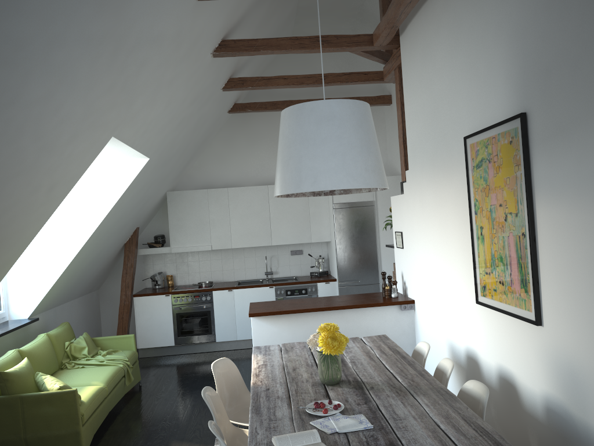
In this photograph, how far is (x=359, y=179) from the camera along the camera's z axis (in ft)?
9.27

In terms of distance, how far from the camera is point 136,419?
495 cm

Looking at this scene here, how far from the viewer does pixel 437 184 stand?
434cm

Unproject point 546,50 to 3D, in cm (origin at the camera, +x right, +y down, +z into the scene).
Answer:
(127, -88, 262)

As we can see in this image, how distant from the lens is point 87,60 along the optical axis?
3012 mm

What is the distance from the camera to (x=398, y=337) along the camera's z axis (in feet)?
17.2

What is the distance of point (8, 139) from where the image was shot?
282 centimetres

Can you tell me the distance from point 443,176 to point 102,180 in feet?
11.8

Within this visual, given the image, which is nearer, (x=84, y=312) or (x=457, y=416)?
(x=457, y=416)

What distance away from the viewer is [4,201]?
3261 millimetres

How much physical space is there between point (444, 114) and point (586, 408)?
2.36 m

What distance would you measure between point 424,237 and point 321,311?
128 centimetres

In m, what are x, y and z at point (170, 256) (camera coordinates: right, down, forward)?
(-1.99, 0.53, 8.06)

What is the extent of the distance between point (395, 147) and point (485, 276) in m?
4.65

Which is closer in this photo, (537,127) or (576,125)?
(576,125)

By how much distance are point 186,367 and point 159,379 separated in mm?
496

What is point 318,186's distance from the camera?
2802mm

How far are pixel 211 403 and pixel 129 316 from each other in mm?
4722

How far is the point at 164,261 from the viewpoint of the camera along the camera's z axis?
26.4 ft

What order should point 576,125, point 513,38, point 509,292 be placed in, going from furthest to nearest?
point 509,292, point 513,38, point 576,125

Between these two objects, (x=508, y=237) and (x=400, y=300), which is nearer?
(x=508, y=237)

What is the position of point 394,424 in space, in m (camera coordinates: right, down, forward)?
(0.47, 0.97, 2.48)

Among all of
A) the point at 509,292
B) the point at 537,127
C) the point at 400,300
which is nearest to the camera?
the point at 537,127
